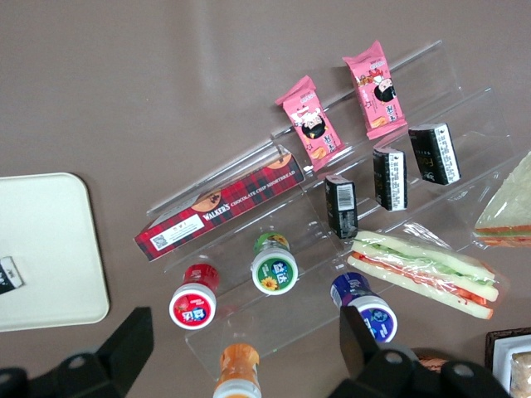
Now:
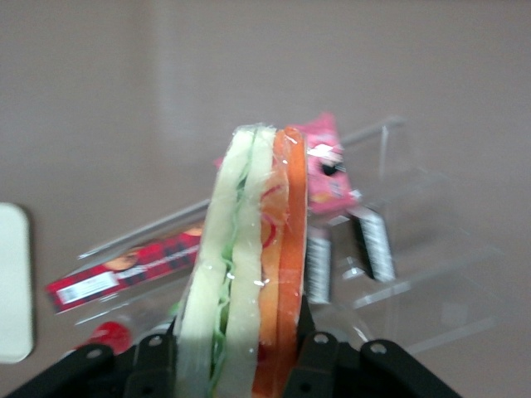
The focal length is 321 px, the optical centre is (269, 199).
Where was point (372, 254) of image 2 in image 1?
[441, 159]
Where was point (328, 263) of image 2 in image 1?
[402, 173]
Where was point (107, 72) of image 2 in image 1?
[146, 25]
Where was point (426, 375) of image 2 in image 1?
on the gripper
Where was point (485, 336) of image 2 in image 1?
hidden
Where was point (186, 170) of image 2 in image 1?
[238, 116]
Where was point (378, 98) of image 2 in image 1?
[413, 25]
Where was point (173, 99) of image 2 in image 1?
[217, 47]
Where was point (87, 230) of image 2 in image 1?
[146, 188]
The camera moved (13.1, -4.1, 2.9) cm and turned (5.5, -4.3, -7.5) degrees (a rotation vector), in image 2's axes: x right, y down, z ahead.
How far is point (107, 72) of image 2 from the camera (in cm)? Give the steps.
Same point in image 1: (146, 25)
Lens distortion: small
With the camera's turn undone = (146, 25) rotated by (-5.5, 4.3, 7.5) degrees = (198, 54)
Parallax in x = 198 - 107 = 91 px
Pixels from centre = 198 - 269 = -71 px
Depth = (focal length · move right - pixels from centre · move ahead) / parallax = (321 · 13.1 - (-71) · 2.9) / 91 = (4205.1 - (-205.9)) / 91 = 4411 / 91 = 48.5 cm
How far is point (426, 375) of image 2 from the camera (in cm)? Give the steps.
Same point in image 1: it moves with the camera, so can't triangulate
Depth ≈ 8.7 cm
